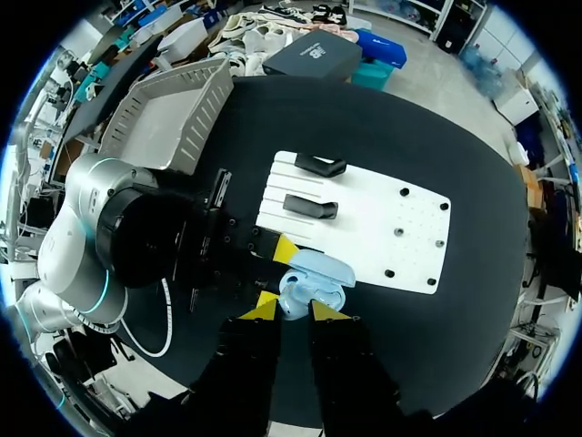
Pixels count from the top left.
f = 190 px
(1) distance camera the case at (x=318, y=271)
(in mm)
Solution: 121 millimetres
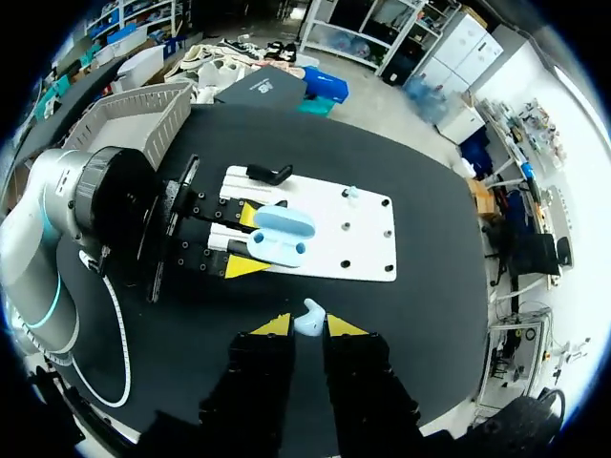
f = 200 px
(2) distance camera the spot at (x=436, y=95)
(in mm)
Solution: 1691 millimetres
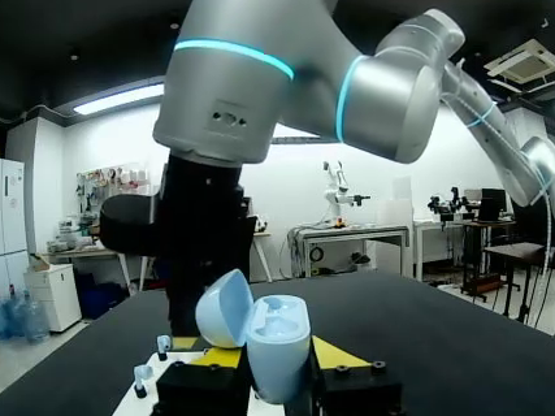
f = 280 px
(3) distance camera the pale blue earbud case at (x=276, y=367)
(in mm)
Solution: 91 millimetres
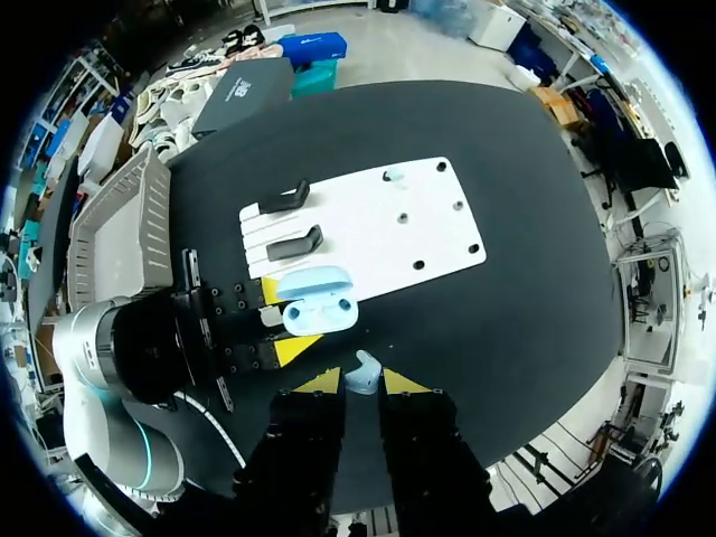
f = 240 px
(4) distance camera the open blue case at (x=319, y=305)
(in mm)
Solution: 148 millimetres
